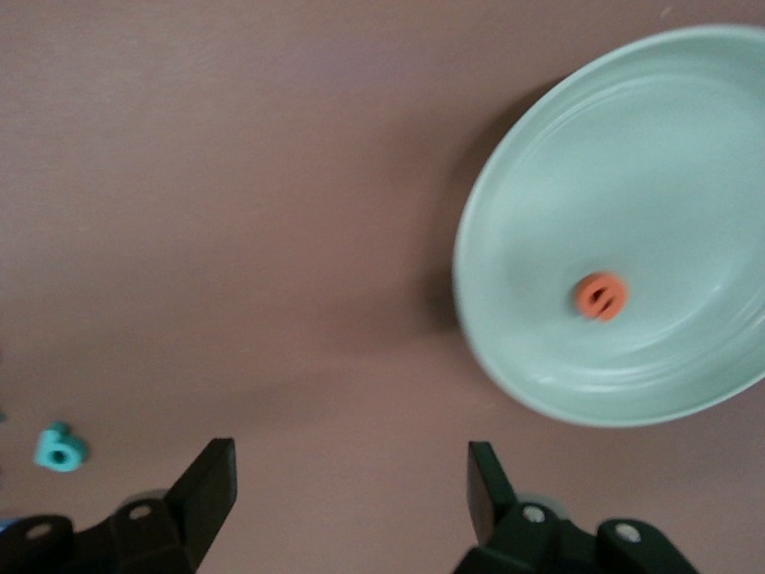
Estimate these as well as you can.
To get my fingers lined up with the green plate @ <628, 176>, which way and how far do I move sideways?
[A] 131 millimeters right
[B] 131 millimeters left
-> A
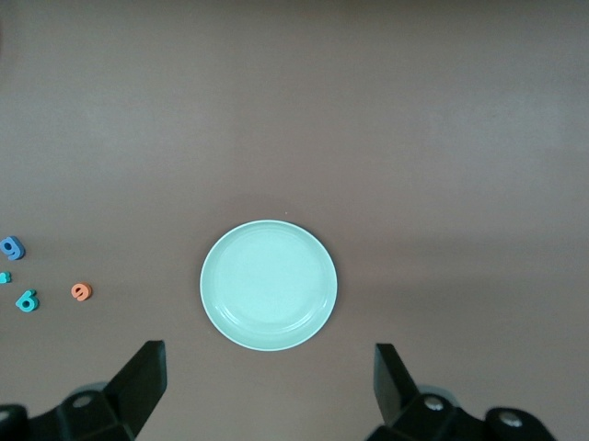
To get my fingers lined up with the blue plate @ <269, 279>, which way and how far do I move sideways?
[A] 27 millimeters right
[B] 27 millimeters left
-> B
